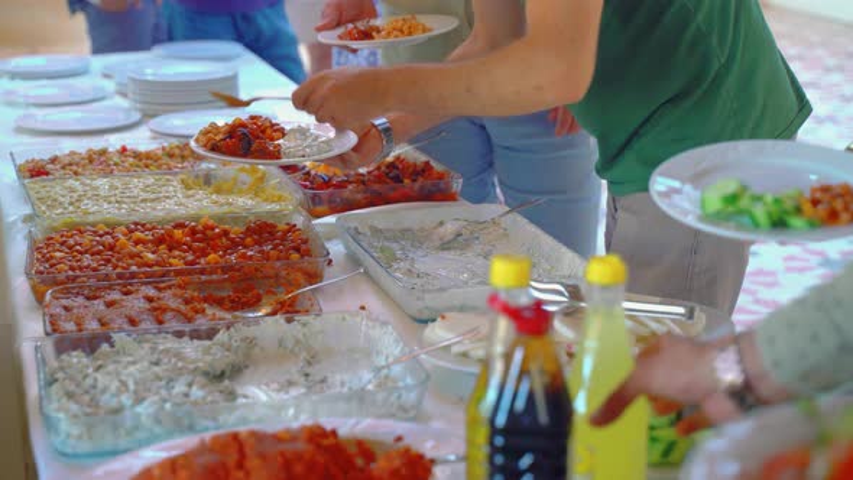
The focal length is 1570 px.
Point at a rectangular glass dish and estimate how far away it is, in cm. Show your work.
Position in the image: (219, 379)
Endpoints: (39, 393), (418, 365)
Size in the image = sqrt((418 - 39)^2 + (393 - 365)^2) = 380 px
True size: about 40.7 cm
Distance = focal length * true size / size in the image = 1570 * 40.7 / 380 = 168.2 cm
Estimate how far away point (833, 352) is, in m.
1.341
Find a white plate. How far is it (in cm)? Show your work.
Position in the image: (317, 127)
Endpoints: (195, 152), (357, 138)
Size in the image = sqrt((357 - 195)^2 + (152 - 138)^2) = 163 px
True size: about 22.8 cm
Distance = focal length * true size / size in the image = 1570 * 22.8 / 163 = 219.6 cm
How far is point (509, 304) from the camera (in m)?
1.350
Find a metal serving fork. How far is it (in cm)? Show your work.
Position in the image: (576, 301)
Endpoints: (531, 291), (694, 314)
Size in the image = sqrt((694 - 531)^2 + (314 - 291)^2) = 165 px
True size: about 18.7 cm
Distance = focal length * true size / size in the image = 1570 * 18.7 / 165 = 177.9 cm
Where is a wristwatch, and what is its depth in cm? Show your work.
Position in the image: (733, 378)
Endpoints: (723, 347), (748, 411)
Size in the image = sqrt((748 - 723)^2 + (411 - 347)^2) = 69 px
True size: about 6.1 cm
Distance = focal length * true size / size in the image = 1570 * 6.1 / 69 = 138.8 cm
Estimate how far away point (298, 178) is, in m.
2.399
